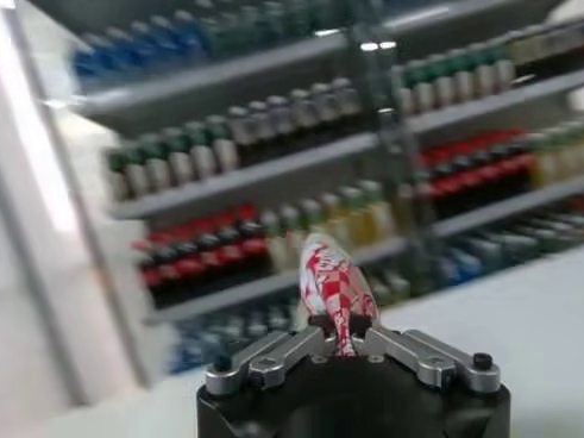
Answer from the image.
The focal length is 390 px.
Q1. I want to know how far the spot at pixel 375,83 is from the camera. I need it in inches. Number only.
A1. 45

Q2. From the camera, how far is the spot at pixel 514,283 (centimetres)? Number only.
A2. 55

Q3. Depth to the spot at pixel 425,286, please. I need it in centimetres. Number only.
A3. 125

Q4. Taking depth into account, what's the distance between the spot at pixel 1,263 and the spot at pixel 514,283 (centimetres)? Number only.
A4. 206

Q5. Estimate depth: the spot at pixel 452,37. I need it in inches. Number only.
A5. 59

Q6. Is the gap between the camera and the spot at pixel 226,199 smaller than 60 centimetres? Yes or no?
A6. No

